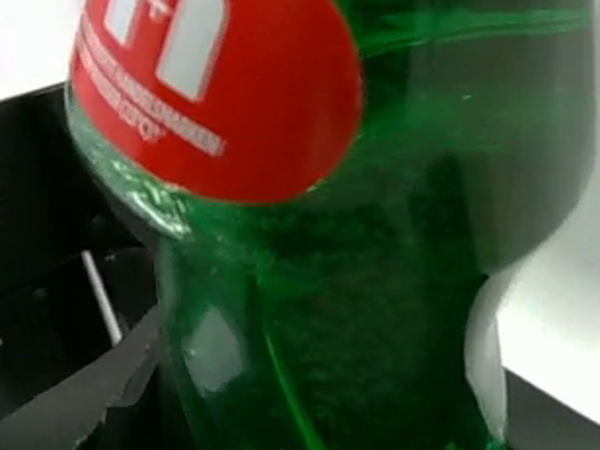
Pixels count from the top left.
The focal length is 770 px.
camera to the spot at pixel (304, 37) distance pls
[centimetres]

Maybe 6.6 centimetres.

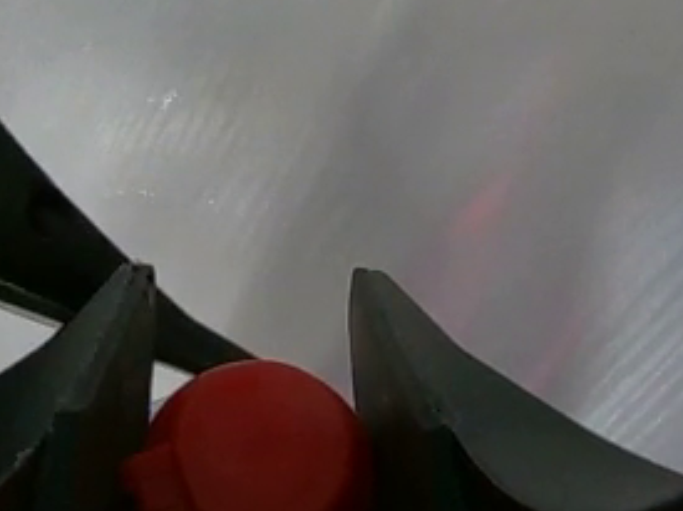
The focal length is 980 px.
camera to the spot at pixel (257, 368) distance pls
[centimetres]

Maybe 11.1 centimetres.

